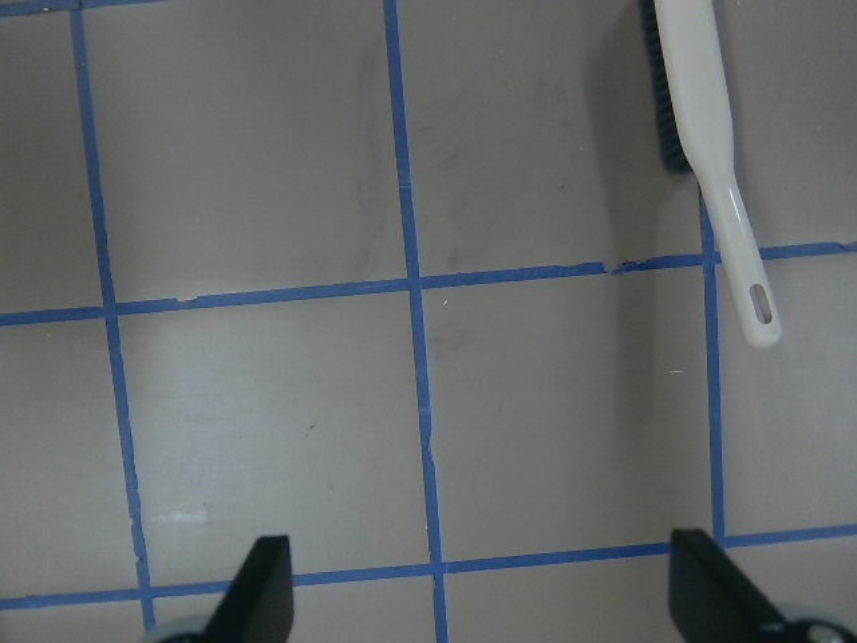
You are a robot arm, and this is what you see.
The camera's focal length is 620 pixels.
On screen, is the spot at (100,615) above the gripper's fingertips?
no
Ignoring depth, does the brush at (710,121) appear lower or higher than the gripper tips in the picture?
higher
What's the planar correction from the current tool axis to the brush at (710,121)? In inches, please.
7.3in right, then 6.9in up
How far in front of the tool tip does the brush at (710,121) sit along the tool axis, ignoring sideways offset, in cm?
29.7cm
